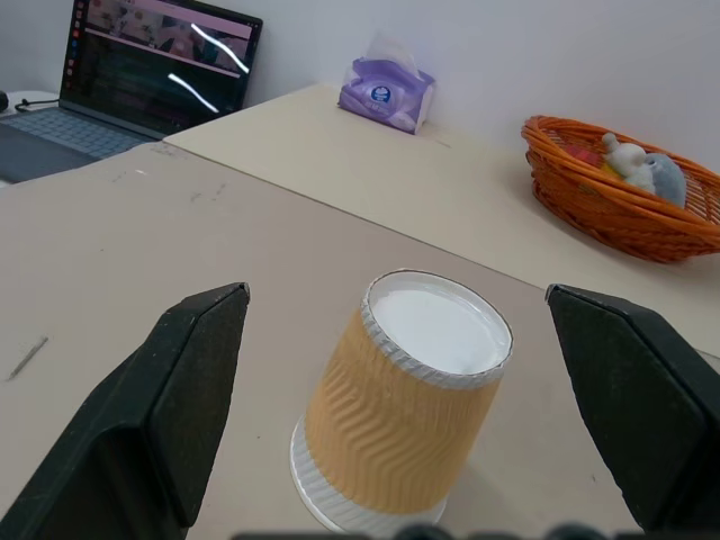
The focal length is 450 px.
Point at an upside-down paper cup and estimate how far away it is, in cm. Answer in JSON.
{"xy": [405, 421], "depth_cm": 15.1}
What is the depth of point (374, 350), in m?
0.147
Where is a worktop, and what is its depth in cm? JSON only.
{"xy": [135, 259], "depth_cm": 25.4}
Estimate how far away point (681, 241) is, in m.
0.438
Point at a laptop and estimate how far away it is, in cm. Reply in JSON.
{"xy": [135, 68], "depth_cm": 75.7}
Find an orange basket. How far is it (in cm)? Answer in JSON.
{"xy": [626, 201], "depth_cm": 42.6}
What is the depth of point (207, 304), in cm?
8.3
